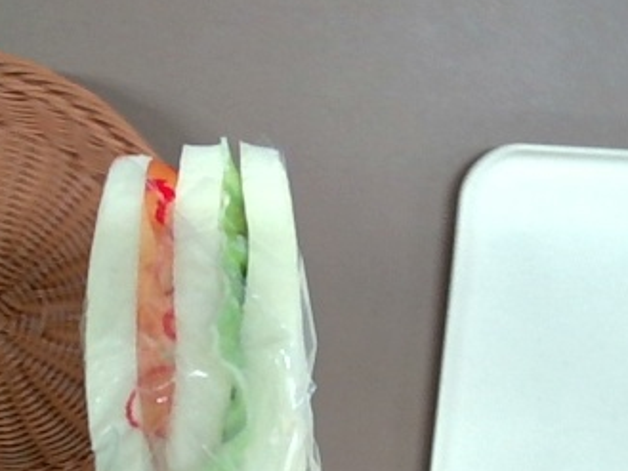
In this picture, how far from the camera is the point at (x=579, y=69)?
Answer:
About 44.6 centimeters.
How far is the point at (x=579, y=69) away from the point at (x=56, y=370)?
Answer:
Estimated: 35.6 centimeters.
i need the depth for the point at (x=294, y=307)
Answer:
The point at (x=294, y=307) sits about 16.3 centimeters away.
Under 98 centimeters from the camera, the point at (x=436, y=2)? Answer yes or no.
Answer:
Yes
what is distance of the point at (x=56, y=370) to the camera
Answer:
43.4 centimeters.
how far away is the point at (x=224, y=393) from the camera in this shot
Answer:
The point at (x=224, y=393) sits about 14.4 centimeters away.
